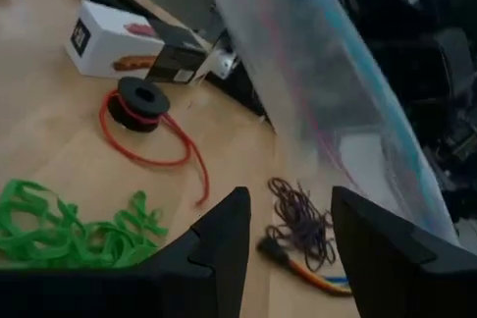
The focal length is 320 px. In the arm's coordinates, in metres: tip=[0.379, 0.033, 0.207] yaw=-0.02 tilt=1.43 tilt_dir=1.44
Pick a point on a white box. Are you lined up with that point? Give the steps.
White box: pixel (111, 53)
Where the gripper would land, going straight down: below the picture
Gap right in the picture ≈ -0.145 m
Gap up in the picture ≈ 0.316 m
Picture right, in the arm's axes = (cos(yaw), sin(yaw)) = (cos(-0.02), sin(-0.02)) = (1.000, -0.020)
Picture up, in the arm's axes = (-sin(yaw), cos(yaw)) = (0.020, 1.000)
Move = gap right × picture right + gap up × picture up = -0.145 × (1.000, -0.020) + 0.316 × (0.020, 1.000) = (-0.139, 0.319) m
Target = tip + move = (0.379, 0.033) + (-0.139, 0.319) = (0.240, 0.352) m
Length of the move = √((-0.139)² + 0.319²) = 0.348 m
Lined up (within 0.02 m)? 0.348 ≥ 0.02, so no
